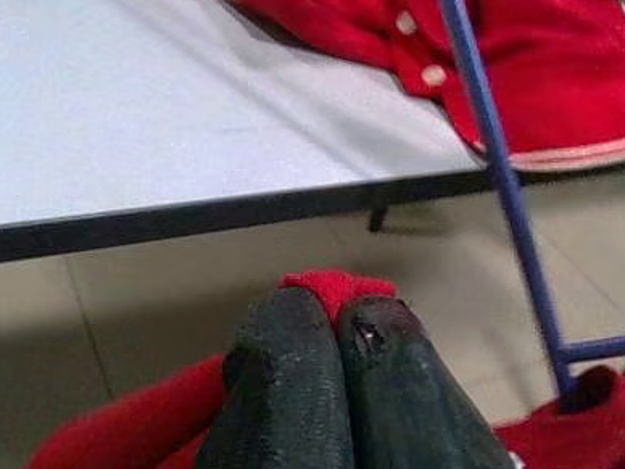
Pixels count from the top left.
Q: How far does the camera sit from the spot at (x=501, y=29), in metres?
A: 0.354 metres.
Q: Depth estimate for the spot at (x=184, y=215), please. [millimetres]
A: 236 millimetres.
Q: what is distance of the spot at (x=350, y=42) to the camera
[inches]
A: 14.0 inches.
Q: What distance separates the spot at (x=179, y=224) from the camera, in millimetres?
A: 238 millimetres.
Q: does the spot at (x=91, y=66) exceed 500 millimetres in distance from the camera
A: No.
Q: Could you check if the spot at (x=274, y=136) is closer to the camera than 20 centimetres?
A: No.
